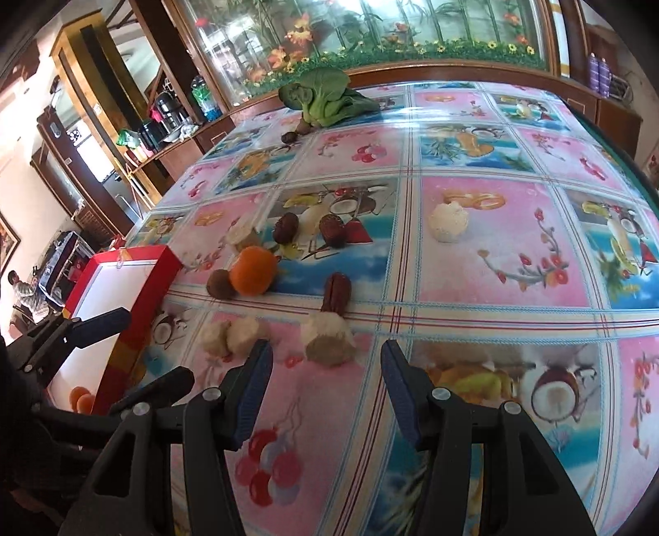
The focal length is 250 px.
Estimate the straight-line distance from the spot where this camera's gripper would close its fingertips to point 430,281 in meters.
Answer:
0.068

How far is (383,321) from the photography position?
0.431 feet

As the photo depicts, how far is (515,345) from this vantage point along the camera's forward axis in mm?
98

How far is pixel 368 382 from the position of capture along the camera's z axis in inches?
4.49

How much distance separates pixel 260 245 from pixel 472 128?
0.280 metres

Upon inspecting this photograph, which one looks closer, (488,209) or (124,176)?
(488,209)

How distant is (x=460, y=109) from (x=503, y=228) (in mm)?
262

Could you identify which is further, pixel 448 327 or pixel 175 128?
pixel 175 128

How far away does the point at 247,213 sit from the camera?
244 mm

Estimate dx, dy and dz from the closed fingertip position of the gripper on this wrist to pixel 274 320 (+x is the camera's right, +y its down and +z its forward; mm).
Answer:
(-33, -11, 25)

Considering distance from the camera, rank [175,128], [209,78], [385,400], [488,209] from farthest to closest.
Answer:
1. [175,128]
2. [209,78]
3. [488,209]
4. [385,400]

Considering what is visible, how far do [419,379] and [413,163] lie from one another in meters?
0.197

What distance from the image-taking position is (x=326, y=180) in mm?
232

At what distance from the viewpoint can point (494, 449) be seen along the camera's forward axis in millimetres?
52

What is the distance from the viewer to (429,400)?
0.232 ft

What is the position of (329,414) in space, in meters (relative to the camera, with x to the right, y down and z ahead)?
(0.001, 0.065, 0.110)

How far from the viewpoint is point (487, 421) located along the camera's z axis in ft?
0.200

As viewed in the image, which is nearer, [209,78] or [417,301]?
[417,301]

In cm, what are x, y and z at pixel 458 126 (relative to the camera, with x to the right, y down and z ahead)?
(16.2, -18.7, 23.9)

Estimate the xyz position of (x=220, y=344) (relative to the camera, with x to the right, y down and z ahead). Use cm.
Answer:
(-6.2, 3.9, 13.7)

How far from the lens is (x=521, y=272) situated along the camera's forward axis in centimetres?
11.8

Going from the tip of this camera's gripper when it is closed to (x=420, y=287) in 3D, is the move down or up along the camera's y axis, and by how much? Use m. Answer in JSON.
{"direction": "up", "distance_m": 0.032}

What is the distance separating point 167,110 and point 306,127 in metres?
1.571

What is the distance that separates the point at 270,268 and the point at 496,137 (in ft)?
0.920

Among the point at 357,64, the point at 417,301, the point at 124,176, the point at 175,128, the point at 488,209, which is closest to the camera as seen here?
the point at 417,301

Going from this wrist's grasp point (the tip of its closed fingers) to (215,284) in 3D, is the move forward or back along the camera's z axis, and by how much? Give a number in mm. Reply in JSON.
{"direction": "forward", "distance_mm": 38}

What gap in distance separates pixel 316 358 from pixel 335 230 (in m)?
0.088
